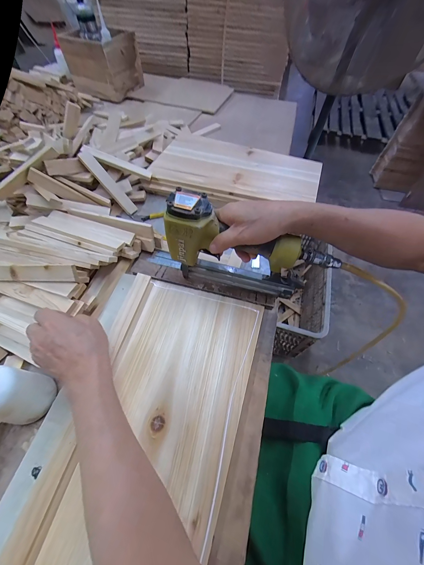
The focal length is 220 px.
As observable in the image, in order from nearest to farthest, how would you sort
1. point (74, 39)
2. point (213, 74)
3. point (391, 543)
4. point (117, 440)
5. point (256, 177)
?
point (391, 543)
point (117, 440)
point (256, 177)
point (74, 39)
point (213, 74)

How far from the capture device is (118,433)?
0.725 feet

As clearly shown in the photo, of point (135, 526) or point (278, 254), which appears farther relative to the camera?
point (278, 254)

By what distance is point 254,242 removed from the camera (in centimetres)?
29.5

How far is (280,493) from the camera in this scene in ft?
1.09

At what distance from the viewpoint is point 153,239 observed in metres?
0.46

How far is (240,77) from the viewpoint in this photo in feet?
3.49

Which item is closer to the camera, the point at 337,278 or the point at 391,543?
the point at 391,543

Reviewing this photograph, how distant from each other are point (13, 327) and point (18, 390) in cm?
14.4

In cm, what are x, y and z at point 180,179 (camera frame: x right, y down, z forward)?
(-7.9, -25.9, 56.4)

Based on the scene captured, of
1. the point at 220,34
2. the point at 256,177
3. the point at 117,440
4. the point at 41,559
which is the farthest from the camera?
the point at 220,34

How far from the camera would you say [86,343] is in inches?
10.39

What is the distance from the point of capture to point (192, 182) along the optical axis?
55.6 centimetres

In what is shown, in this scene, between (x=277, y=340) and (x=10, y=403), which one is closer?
(x=10, y=403)

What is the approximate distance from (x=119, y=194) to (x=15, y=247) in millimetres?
239

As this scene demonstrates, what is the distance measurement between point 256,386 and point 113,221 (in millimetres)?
412

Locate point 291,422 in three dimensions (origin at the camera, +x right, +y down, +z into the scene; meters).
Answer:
(0.127, 0.225, 0.361)

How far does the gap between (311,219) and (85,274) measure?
0.38 meters

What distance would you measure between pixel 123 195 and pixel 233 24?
1.11m

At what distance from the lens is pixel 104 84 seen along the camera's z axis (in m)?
0.88

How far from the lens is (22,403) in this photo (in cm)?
26.7

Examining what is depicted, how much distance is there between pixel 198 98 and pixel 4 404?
1.43 m

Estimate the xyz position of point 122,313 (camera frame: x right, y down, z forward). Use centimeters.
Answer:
(-15.5, 5.4, 39.1)
